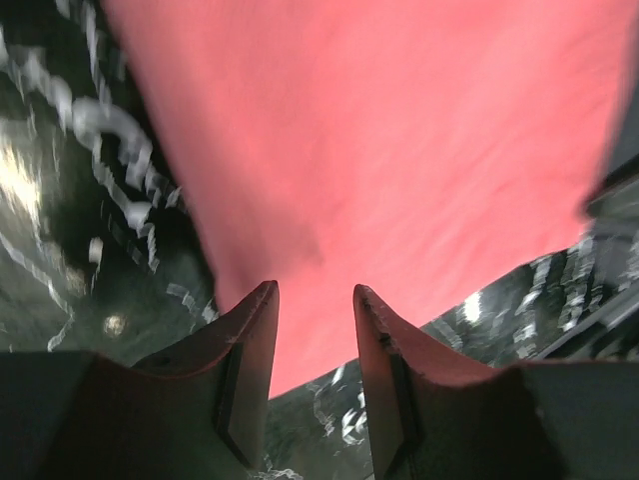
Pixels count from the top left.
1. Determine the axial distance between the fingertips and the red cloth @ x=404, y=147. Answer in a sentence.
The forward offset of the red cloth @ x=404, y=147 from the gripper's fingertips along the gripper's pointing direction is 2.6 inches.
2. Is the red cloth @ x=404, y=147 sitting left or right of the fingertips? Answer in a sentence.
Aligning the TCP with the red cloth @ x=404, y=147 requires a shift to the right.
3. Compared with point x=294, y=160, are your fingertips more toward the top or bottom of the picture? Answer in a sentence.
The fingertips are closer to the bottom edge than point x=294, y=160.
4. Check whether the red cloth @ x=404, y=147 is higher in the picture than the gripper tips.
Yes.
